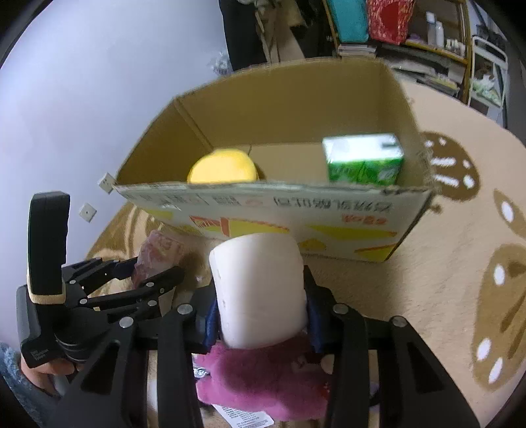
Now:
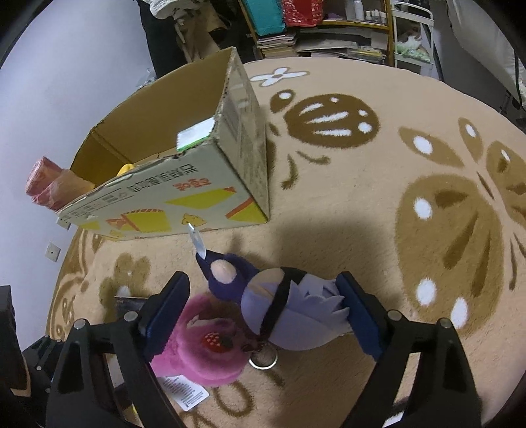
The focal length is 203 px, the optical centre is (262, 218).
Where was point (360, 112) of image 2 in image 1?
[464, 163]
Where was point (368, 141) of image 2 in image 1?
[472, 198]
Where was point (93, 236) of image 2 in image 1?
[147, 218]
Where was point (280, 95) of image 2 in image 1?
hidden
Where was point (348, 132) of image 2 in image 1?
[456, 183]
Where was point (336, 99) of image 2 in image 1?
[444, 142]
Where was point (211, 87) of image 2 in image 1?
[344, 93]
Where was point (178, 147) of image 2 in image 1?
[330, 160]
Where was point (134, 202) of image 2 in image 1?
[260, 214]
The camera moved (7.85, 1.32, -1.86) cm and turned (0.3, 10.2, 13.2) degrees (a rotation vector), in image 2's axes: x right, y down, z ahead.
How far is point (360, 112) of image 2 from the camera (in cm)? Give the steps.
Match in image 1: (464, 163)
Lens distortion: too large to triangulate
Estimated depth ≈ 21.2 cm
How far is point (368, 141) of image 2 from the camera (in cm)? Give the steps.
Match in image 1: (472, 198)
Lens distortion: too large to triangulate
Estimated depth ≈ 18.9 cm
